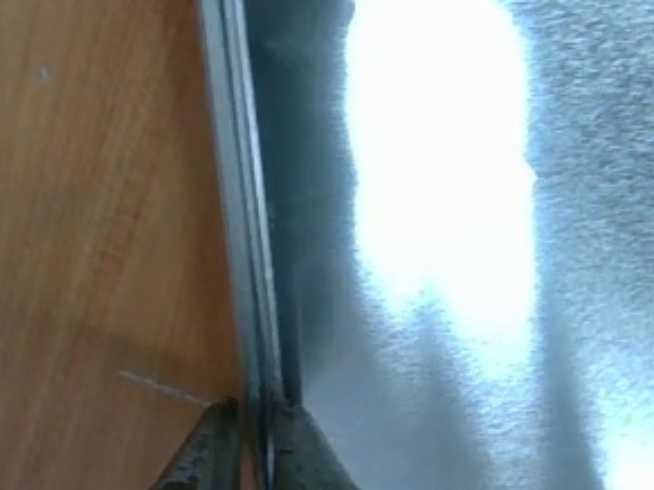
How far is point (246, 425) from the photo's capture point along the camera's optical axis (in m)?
0.139

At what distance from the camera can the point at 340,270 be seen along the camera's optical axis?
140 mm

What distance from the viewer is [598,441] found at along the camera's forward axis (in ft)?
0.527

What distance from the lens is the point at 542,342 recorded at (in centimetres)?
15.1

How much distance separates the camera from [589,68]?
0.134 meters

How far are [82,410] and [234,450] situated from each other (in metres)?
0.039

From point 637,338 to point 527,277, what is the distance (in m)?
0.022

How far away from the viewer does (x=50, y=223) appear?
131mm

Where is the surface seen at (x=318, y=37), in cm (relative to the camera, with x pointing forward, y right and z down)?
(12.6, -0.1, -2.6)

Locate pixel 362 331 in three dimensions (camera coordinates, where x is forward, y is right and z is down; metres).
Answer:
(0.145, 0.005, 0.013)

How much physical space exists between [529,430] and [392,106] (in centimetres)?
6.0

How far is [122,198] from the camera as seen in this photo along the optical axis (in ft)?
0.433

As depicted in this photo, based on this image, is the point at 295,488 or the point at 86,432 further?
the point at 86,432

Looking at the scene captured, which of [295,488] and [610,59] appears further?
[610,59]

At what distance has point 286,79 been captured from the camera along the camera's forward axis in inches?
5.04

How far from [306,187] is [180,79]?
2.2cm

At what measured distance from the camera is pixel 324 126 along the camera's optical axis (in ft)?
0.431

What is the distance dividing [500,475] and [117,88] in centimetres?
8.7

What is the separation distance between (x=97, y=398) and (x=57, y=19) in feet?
0.185

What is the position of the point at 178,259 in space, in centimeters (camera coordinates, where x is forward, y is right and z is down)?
(13.7, -2.1, 0.2)
